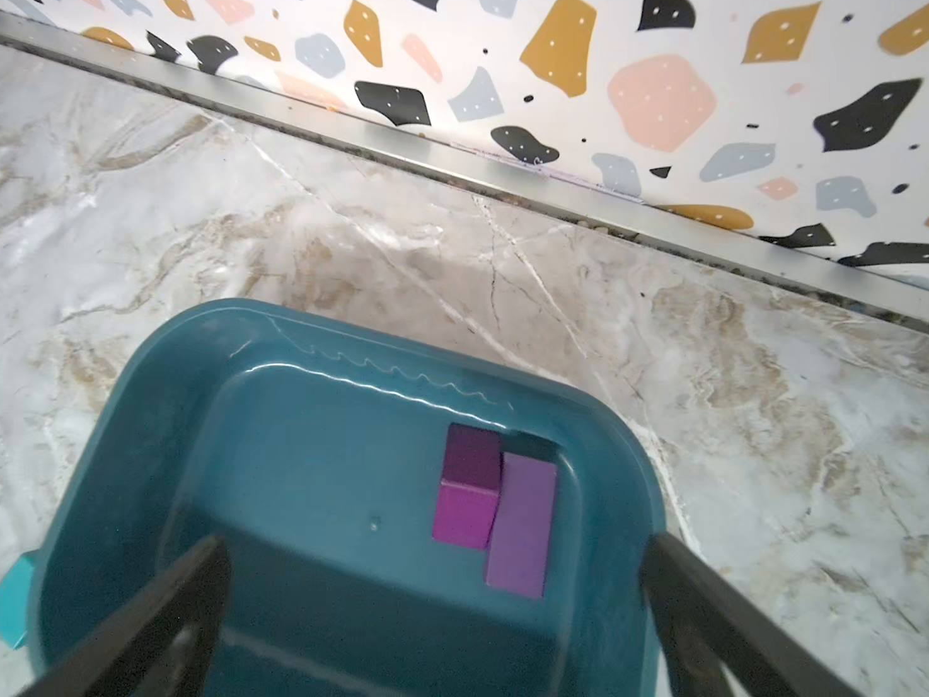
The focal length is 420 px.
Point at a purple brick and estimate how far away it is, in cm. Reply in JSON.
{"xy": [516, 566], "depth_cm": 20.9}
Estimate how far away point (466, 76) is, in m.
0.269
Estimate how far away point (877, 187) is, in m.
0.236
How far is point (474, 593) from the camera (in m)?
0.221
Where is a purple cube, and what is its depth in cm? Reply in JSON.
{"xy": [469, 485], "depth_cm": 20.9}
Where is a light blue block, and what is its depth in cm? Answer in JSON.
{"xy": [3, 609], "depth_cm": 21.4}
